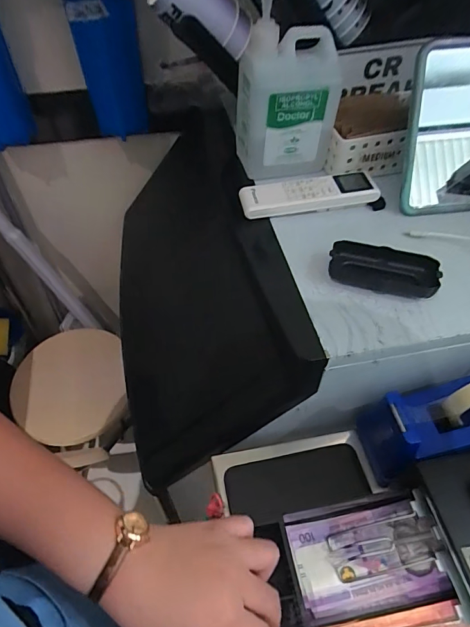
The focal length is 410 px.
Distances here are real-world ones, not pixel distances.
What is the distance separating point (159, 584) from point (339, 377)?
25.7cm

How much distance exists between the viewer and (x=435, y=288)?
0.425 m

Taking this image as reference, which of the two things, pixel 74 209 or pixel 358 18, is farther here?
pixel 74 209

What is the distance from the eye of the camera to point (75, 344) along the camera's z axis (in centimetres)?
97.1

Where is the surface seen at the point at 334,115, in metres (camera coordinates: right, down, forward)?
(0.132, -0.260, 0.551)

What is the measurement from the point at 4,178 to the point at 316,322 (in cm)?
75.5

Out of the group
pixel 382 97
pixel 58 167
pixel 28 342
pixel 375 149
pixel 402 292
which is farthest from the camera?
pixel 28 342

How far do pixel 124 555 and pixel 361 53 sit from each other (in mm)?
683

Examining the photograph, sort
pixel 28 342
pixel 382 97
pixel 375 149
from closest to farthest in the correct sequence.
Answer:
pixel 375 149
pixel 382 97
pixel 28 342

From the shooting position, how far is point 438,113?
1.955 ft

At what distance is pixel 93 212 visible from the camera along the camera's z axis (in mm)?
1032

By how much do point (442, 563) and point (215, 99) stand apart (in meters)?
0.696

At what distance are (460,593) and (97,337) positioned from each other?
842 millimetres

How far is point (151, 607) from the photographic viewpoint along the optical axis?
25.9 cm

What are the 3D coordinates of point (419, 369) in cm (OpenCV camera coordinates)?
(20.3, 6.2, 45.5)

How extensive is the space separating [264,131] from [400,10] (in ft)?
0.855

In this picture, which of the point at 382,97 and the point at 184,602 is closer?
the point at 184,602

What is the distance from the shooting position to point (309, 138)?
558mm

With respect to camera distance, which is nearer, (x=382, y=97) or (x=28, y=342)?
(x=382, y=97)

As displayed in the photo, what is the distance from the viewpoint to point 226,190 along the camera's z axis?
2.735ft

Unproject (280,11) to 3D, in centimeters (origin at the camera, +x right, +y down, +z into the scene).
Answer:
(5.4, -36.0, 50.0)

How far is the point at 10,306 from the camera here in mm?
1084

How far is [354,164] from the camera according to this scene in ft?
1.906
